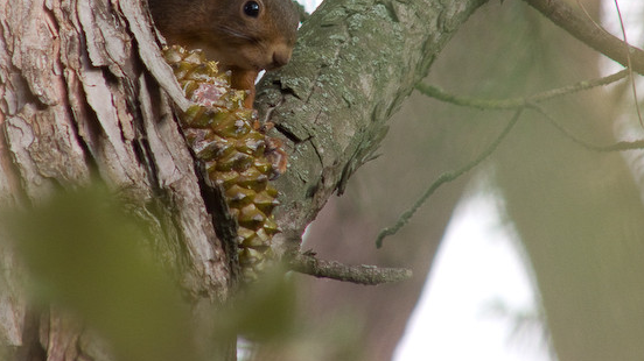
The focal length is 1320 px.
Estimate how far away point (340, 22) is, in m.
0.597
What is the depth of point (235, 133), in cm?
51.4
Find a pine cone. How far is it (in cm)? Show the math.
Location: (230, 150)
Opposite edges: (190, 50), (267, 250)
Size in the image = √((267 - 190)² + (250 - 50)²) = 214 px
Physical size ≈ 8.3 cm
Distance from the camera = focal length · physical size / size in the image = 1320 · 8.3 / 214 = 51.2 cm
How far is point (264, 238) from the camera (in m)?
0.501
